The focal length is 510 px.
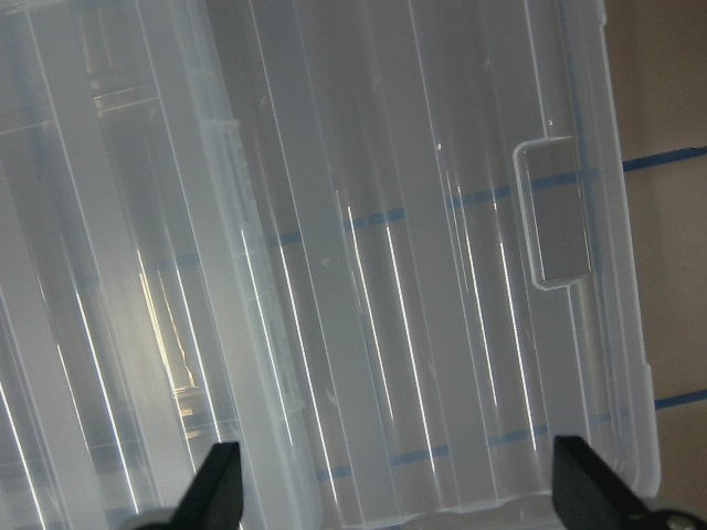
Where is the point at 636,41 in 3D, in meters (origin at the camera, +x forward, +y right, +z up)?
(0.458, 0.251, 0.200)

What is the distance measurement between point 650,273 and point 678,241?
0.130 feet

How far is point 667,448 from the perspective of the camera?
1.705 feet

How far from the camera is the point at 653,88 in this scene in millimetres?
464

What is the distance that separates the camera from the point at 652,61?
0.460 m

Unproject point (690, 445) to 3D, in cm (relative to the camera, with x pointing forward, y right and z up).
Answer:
(52.0, 34.1, -18.4)

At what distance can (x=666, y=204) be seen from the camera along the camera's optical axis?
480 mm

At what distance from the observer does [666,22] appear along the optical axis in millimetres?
455

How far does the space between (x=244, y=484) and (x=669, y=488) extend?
16.98 inches

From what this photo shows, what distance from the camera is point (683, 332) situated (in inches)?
19.68

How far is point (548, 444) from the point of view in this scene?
1.538 feet

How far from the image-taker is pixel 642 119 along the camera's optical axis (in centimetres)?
46.8

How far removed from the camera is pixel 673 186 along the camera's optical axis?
477 mm

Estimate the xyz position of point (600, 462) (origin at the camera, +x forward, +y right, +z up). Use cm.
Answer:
(12.5, 6.0, -4.8)
